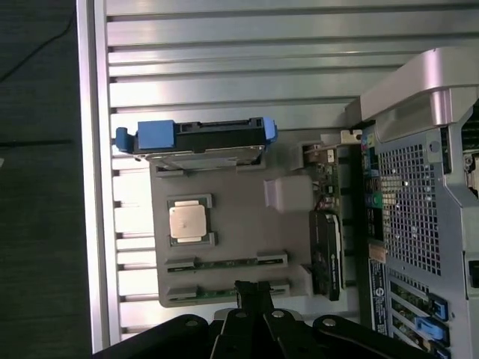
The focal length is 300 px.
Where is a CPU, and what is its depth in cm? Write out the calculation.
Position in the image: (185, 221)
Endpoints: (188, 200), (188, 242)
Apparent span = 242 - 200 = 42 px
True span: about 5.0 cm
Distance from the camera = focal length * true span / apparent span = 300 * 5.0 / 42 = 35.7 cm
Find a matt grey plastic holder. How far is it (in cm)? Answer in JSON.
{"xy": [239, 224], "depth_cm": 36.7}
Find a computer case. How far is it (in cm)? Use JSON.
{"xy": [412, 194], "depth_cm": 27.1}
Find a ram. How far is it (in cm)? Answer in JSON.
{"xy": [214, 292], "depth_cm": 36.2}
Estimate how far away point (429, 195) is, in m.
0.247
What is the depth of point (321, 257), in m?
0.316
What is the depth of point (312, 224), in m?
0.337
